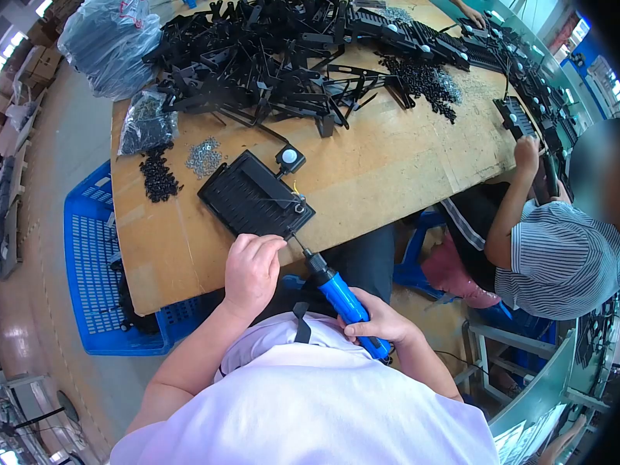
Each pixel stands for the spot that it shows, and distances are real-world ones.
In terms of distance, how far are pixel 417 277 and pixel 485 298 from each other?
1.220 ft

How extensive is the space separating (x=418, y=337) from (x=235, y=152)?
482mm

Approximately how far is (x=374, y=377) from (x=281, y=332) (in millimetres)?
176

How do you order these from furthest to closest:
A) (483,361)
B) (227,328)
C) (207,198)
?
(483,361) > (207,198) > (227,328)

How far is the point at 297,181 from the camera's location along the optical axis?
0.429 m

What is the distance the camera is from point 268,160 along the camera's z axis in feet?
1.406

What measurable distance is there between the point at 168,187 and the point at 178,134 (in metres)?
0.128

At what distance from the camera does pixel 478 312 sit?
3.349 ft

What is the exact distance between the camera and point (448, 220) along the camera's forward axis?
0.669m

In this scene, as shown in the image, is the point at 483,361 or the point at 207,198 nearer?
the point at 207,198

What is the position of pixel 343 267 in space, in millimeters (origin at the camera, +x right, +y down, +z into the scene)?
(68, 71, 474)

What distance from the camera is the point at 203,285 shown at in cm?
40.3

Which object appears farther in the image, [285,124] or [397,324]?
[285,124]

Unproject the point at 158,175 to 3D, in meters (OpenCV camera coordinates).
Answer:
(-0.325, -0.127, 0.431)

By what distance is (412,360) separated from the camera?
0.358 meters

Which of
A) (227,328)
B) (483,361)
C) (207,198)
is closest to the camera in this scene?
(227,328)

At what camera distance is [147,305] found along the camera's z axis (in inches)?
15.56

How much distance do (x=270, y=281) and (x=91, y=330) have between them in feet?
2.401

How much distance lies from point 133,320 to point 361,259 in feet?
2.755

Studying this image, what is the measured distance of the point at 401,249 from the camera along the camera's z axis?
3.513 feet

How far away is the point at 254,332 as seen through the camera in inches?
15.80

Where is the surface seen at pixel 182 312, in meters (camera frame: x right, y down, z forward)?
(-0.357, 0.229, 0.580)
